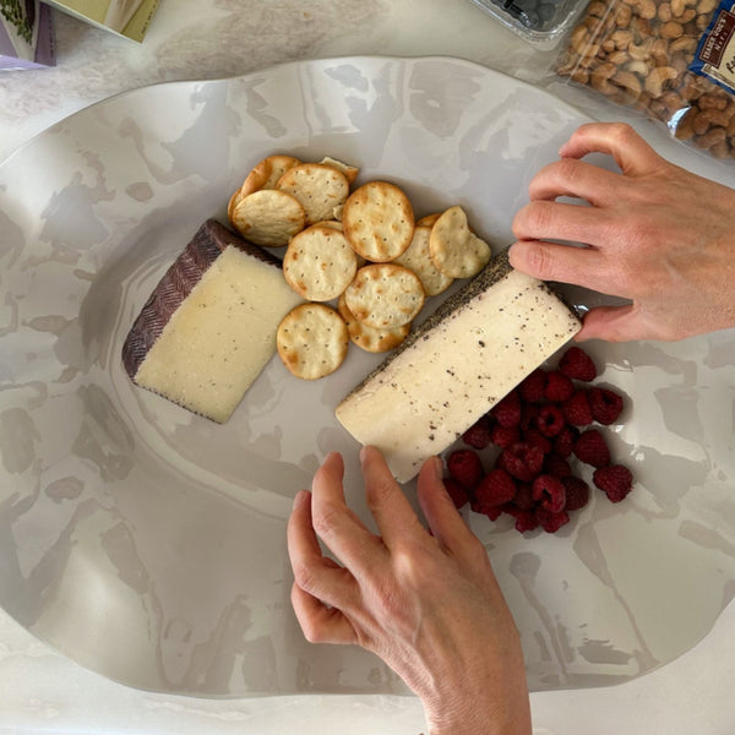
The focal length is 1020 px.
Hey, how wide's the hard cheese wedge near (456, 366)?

approx. 57 mm

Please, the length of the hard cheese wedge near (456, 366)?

approx. 131 mm

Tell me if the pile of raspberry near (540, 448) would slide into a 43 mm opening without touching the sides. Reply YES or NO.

NO

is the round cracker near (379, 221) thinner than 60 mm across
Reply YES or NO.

YES

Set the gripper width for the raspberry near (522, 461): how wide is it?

approx. 20 mm

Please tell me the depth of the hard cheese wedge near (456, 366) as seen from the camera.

approx. 543 mm

